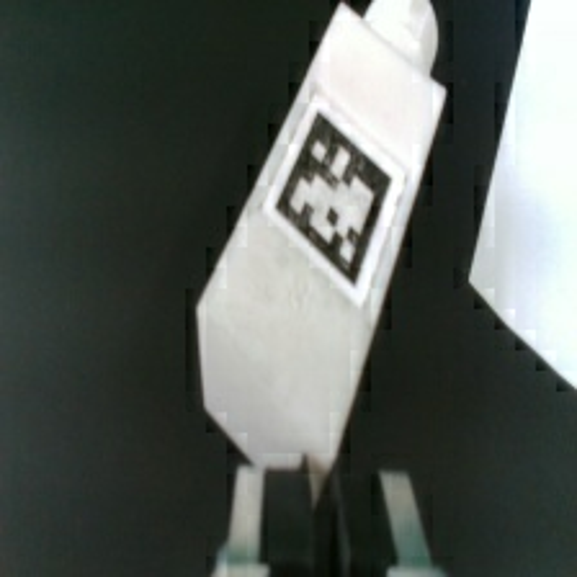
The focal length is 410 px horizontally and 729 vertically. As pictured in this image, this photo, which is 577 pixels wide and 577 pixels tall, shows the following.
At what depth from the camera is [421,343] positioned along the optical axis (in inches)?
4.68

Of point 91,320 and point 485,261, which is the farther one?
point 485,261

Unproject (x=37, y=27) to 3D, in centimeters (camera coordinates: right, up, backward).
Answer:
(-8.4, 4.8, -13.4)

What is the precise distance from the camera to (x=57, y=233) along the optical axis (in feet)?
0.373

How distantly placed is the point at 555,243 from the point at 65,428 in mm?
150

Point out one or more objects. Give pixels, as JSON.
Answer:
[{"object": "white leg", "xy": [323, 245]}]

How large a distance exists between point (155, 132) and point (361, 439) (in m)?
0.082

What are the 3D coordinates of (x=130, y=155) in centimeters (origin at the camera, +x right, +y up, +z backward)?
(-5.0, 2.2, -12.4)

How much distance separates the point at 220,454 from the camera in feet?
0.335

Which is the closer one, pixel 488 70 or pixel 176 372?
pixel 176 372

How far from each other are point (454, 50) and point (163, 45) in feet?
0.355

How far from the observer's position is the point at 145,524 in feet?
0.313

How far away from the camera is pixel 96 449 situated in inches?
3.89

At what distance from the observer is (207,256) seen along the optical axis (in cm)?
11.8

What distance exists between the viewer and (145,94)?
0.433 ft

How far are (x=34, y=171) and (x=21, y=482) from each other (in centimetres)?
5.2

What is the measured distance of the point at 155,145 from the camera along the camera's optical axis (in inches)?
4.98

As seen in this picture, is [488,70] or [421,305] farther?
[488,70]
